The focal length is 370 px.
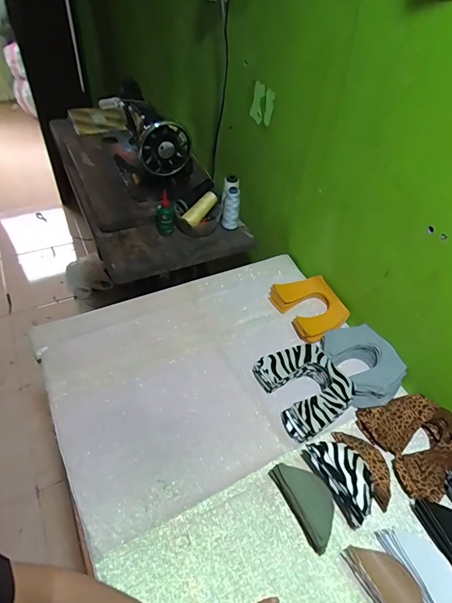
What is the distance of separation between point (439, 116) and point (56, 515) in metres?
1.388

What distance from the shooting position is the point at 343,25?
61.3 centimetres

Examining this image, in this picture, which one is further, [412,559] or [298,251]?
[298,251]

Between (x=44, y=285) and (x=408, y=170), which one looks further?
(x=44, y=285)

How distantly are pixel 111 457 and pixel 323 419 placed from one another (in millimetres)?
349

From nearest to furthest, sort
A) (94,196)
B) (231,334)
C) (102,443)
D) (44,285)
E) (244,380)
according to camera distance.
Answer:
(102,443), (244,380), (231,334), (94,196), (44,285)

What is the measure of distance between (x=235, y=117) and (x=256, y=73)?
0.145 m

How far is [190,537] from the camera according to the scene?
0.529 metres

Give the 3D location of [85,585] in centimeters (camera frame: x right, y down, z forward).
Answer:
(-13.9, 28.0, 37.0)

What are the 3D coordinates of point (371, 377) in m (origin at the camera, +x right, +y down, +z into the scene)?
(0.268, 0.140, 0.690)

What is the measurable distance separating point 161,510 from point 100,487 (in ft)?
0.326

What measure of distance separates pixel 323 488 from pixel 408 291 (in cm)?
34.8

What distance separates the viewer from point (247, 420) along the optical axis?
65.3cm

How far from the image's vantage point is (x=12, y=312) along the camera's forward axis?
1642 millimetres

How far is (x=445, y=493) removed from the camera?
584mm

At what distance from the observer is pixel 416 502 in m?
0.574

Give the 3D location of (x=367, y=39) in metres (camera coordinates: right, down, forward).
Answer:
(0.218, -0.404, 0.576)

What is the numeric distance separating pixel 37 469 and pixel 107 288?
2.589ft

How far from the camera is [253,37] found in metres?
0.799

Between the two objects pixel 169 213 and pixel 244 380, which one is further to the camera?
pixel 169 213

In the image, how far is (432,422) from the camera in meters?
0.645

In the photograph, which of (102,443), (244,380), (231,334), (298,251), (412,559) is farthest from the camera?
(298,251)

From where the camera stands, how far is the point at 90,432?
61.8 cm
